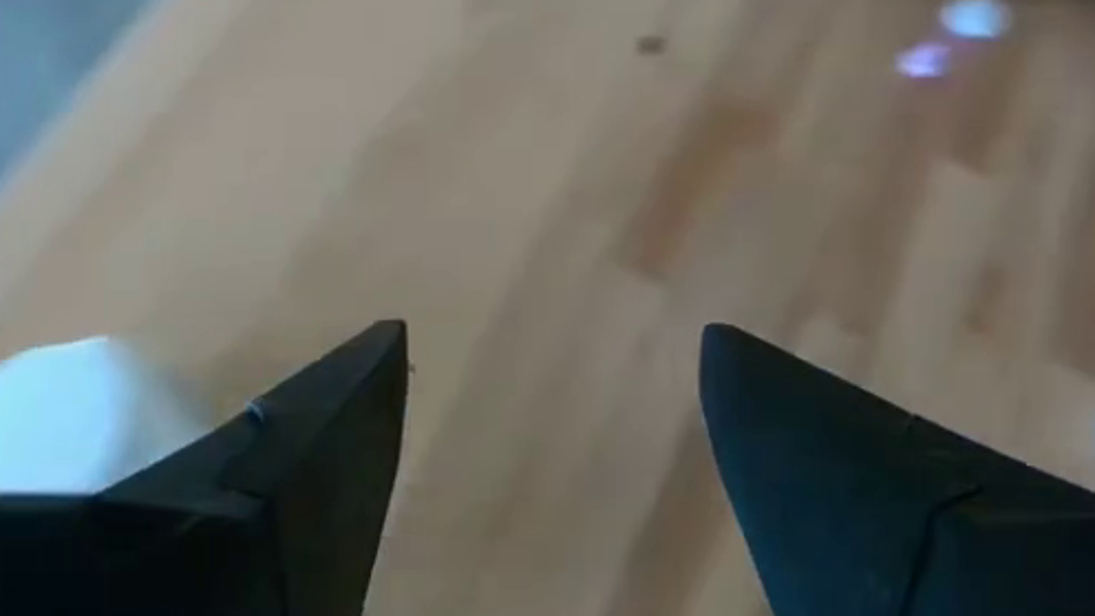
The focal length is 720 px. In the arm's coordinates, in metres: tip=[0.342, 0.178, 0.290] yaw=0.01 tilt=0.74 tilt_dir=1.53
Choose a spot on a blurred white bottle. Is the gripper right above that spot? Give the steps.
Blurred white bottle: at (58, 413)
Going straight down, the gripper lands at: (498, 477)
Offset right in the image: about -0.114 m
Offset up in the image: about 0.000 m
Image right, in the arm's axes = (cos(yaw), sin(yaw)) = (cos(0.01), sin(0.01)) = (1.000, 0.010)
Image up, in the arm's axes = (-sin(yaw), cos(yaw)) = (-0.010, 1.000)
Move = offset right * image right + offset up * image up = -0.114 * (1.000, 0.010) + 0.000 * (-0.010, 1.000) = (-0.114, -0.001) m
New position = tip + move = (0.342, 0.178) + (-0.114, -0.001) = (0.228, 0.177) m
Distance to move = sqrt((-0.114)^2 + (-0.001)^2) = 0.114 m
Lined up (within 0.02 m)? 0.114 >= 0.02, so no
